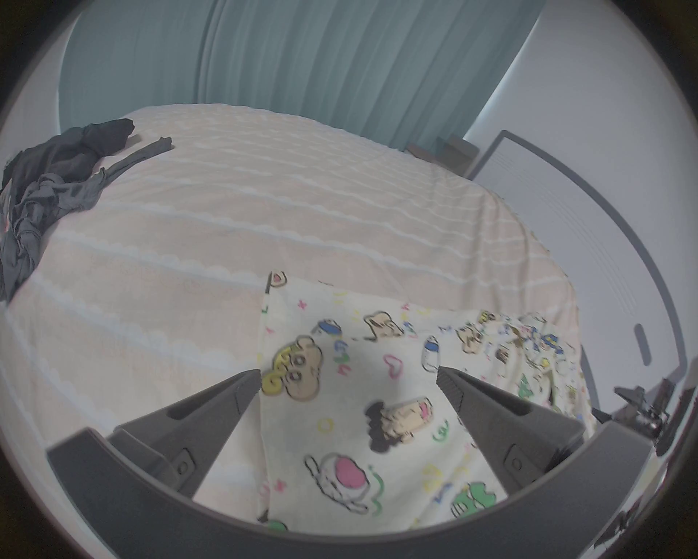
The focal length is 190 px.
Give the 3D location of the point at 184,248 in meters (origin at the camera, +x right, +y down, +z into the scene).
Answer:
(-0.173, -0.033, 0.157)

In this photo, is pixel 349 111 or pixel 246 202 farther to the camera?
pixel 349 111

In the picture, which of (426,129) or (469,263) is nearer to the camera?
(469,263)

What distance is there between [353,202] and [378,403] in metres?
0.301

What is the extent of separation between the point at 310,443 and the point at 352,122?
1384mm

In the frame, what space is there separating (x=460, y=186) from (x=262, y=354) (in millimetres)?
791

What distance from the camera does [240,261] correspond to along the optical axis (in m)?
0.175

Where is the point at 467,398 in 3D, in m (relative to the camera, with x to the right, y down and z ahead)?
(0.050, 0.050, 0.063)

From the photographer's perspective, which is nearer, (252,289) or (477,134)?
(252,289)

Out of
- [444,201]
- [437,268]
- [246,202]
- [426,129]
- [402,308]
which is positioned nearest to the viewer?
[402,308]

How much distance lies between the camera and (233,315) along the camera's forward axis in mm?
141

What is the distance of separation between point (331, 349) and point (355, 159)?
53.3 centimetres

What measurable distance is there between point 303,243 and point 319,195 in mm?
125

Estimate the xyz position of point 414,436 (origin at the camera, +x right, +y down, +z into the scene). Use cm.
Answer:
(5.6, 13.1, 12.3)

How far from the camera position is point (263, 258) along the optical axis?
186 millimetres

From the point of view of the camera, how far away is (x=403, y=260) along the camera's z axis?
0.267m

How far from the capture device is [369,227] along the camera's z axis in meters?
0.288

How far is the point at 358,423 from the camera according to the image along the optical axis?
0.120m

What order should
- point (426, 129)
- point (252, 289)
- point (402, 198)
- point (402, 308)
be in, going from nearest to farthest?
point (252, 289) < point (402, 308) < point (402, 198) < point (426, 129)

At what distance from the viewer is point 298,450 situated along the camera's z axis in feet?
0.320

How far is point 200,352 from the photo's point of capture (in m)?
0.114

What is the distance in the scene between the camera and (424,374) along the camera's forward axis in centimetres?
16.1

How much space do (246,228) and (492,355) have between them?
0.344 m
